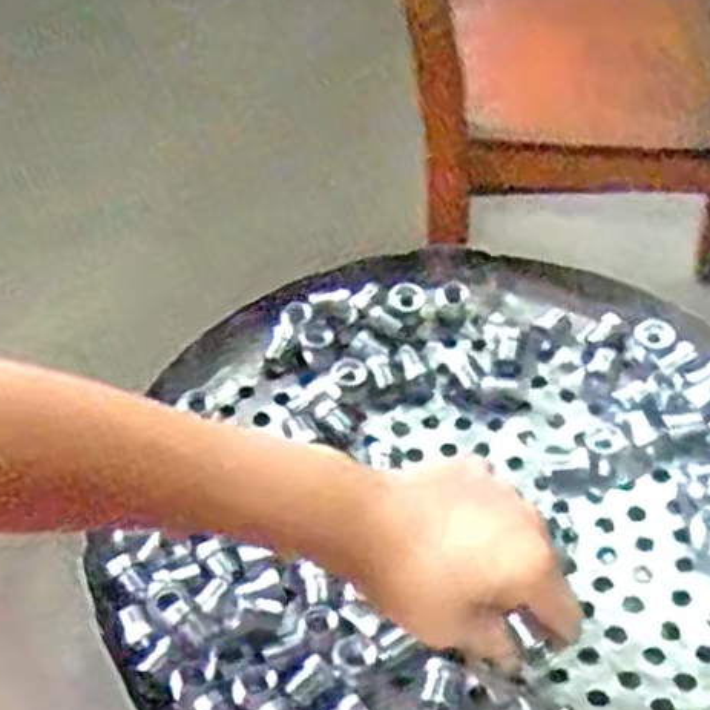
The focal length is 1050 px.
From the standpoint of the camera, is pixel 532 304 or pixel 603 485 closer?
pixel 603 485

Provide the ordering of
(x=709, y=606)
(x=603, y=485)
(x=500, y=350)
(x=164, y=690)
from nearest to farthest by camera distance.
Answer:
1. (x=164, y=690)
2. (x=709, y=606)
3. (x=603, y=485)
4. (x=500, y=350)

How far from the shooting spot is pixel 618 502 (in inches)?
22.76

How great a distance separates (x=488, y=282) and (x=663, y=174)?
1.450ft

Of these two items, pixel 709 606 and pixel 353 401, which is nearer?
pixel 709 606

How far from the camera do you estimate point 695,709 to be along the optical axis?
477 mm

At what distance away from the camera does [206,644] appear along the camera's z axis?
1.585 ft

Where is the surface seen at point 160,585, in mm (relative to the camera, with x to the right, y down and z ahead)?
(-97, 114, 520)

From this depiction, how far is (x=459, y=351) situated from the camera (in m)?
0.67

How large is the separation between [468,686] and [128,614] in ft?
0.55

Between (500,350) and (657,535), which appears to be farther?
(500,350)

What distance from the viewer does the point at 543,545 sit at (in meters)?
0.43

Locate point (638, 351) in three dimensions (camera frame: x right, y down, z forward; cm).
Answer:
(17.2, -0.2, 63.4)

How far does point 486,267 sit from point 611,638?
258 mm

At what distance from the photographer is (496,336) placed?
0.66 m

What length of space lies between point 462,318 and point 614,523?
175 mm

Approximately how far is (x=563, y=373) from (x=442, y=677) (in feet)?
0.74

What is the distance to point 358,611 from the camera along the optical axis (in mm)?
513

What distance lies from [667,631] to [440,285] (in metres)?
0.26

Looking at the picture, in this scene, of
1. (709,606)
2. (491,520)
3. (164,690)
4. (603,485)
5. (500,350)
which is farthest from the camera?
(500,350)

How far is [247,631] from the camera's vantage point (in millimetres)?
491

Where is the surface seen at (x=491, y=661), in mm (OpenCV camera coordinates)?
(65, 146, 495)

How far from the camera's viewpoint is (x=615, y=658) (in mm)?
504
